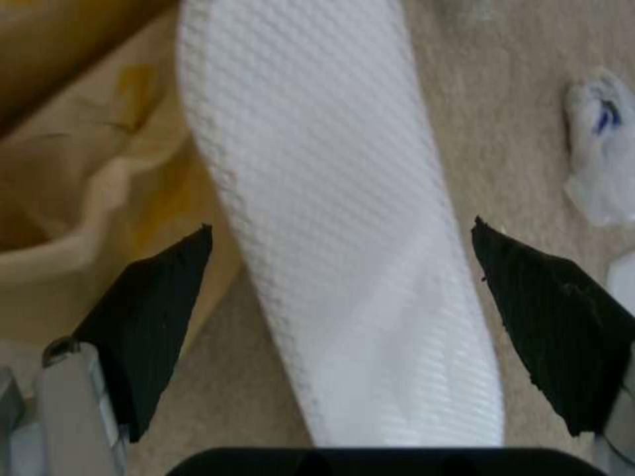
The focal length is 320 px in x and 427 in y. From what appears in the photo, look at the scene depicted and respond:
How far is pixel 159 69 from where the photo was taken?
13.6 cm

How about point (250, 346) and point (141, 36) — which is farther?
point (250, 346)

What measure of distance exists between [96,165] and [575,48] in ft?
1.684

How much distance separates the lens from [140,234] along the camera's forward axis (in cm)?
13.0

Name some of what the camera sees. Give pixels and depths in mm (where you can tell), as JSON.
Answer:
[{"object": "brown carton", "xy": [79, 165], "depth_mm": 122}, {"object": "blue-marked tissue", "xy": [598, 151], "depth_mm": 323}, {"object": "flat white slipper", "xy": [331, 165]}]

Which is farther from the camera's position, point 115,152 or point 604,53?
point 604,53

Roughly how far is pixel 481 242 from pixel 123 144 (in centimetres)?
14.1

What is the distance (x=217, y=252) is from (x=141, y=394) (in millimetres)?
81

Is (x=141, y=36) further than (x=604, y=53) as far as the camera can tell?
No

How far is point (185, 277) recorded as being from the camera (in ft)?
0.321

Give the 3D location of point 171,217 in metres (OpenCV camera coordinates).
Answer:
(-0.064, -0.007, 0.140)

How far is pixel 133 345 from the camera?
0.072 m

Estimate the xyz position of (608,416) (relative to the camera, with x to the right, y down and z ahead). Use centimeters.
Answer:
(6.5, 3.0, 7.1)

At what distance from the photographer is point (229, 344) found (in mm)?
151

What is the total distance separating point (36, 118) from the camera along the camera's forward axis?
0.375ft

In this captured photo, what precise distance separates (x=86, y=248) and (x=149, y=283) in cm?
1.6

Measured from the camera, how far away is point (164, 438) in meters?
0.131

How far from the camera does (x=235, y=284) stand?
0.513 ft
